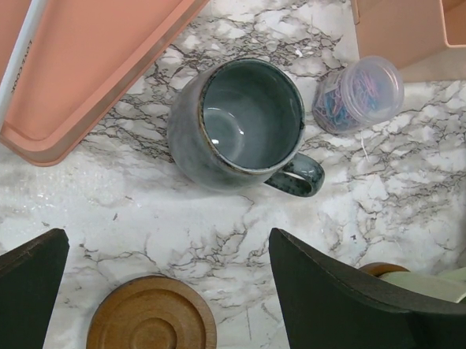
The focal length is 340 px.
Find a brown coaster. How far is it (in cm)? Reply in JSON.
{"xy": [151, 334], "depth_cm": 28.5}
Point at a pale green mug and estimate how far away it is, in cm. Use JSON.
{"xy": [449, 287], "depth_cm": 26.0}
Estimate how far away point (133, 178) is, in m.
0.29
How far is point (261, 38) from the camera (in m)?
0.33
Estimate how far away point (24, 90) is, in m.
0.26
